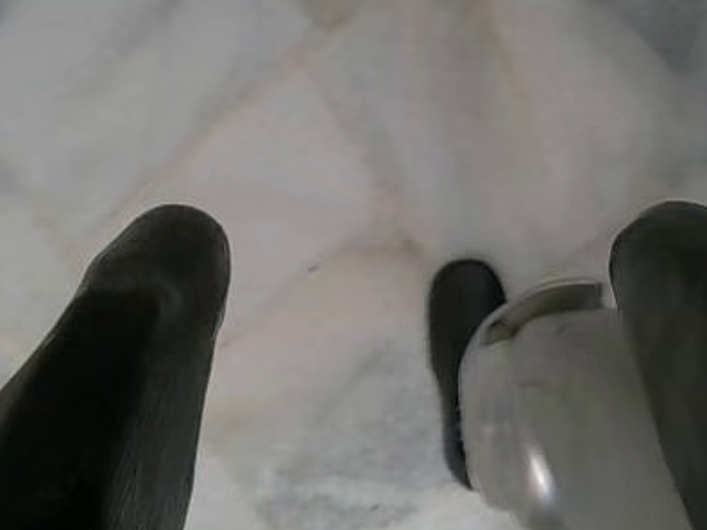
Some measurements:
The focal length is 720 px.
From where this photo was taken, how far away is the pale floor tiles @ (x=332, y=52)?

I'd say 590 mm.

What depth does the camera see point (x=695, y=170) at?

599 mm, roughly.

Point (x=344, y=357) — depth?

Its depth is about 616 mm.

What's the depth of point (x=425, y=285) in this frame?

I'd estimate 610 mm.

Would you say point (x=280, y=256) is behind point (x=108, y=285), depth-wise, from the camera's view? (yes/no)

yes

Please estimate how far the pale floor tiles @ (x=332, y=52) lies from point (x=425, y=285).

Roughly 209 mm.

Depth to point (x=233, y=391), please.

That's 621 mm.

